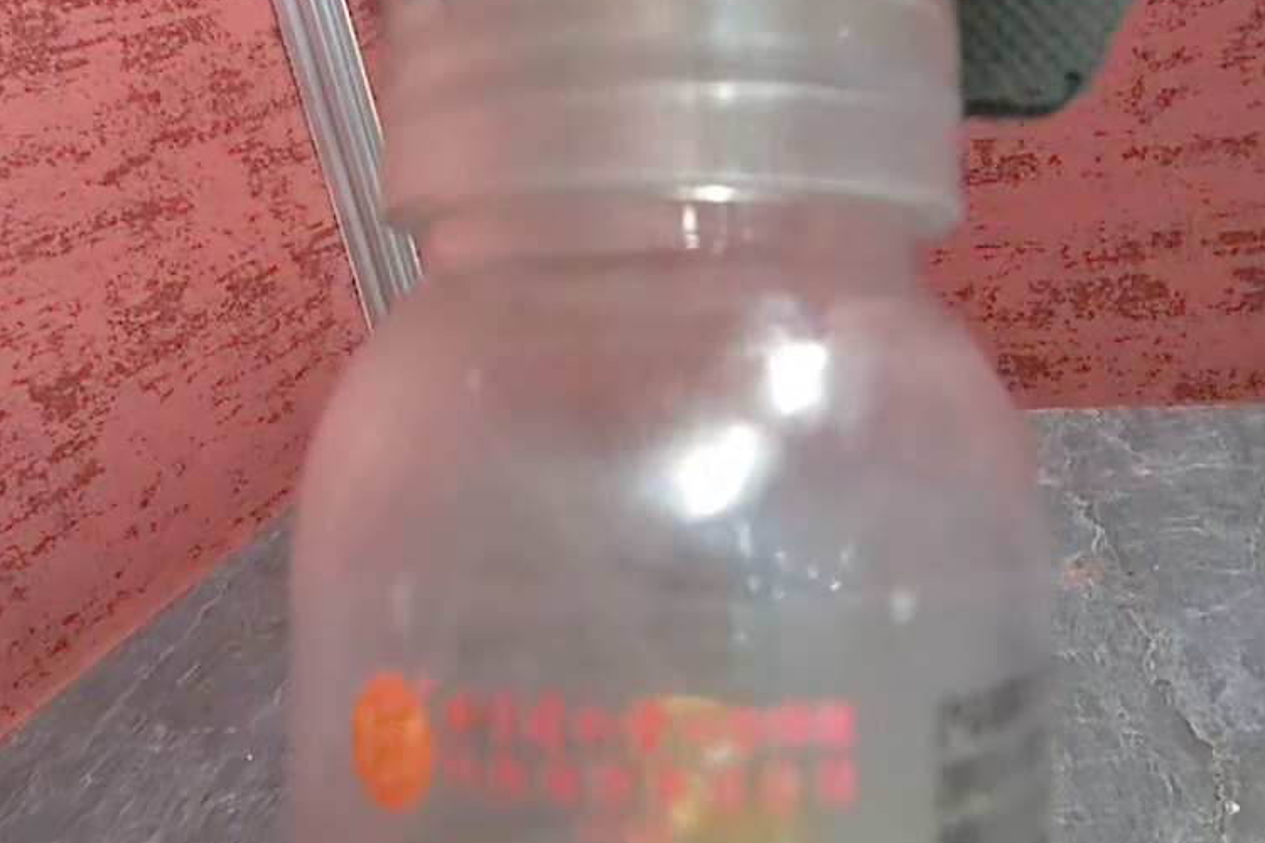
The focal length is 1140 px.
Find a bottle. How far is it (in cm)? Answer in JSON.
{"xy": [667, 557], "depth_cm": 5.7}
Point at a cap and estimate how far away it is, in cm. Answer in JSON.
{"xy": [690, 58], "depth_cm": 6.3}
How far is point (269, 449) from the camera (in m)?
0.703
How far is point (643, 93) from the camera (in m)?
0.063
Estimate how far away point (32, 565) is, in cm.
55.9
